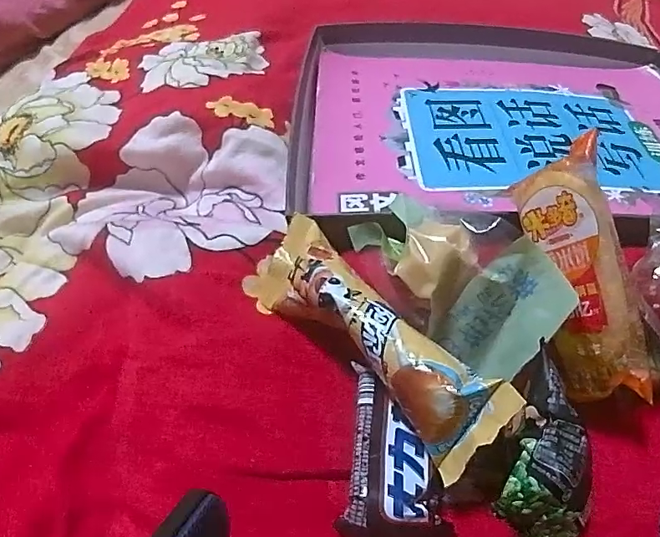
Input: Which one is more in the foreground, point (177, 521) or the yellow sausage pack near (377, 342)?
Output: Point (177, 521).
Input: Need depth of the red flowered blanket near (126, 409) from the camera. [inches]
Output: 7.7 in.
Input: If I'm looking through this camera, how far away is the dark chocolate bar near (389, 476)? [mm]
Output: 156 mm.
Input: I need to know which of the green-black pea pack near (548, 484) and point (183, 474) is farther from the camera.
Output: Point (183, 474).
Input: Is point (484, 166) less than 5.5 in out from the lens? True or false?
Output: False.
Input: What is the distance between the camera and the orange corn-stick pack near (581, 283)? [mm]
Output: 169 mm.
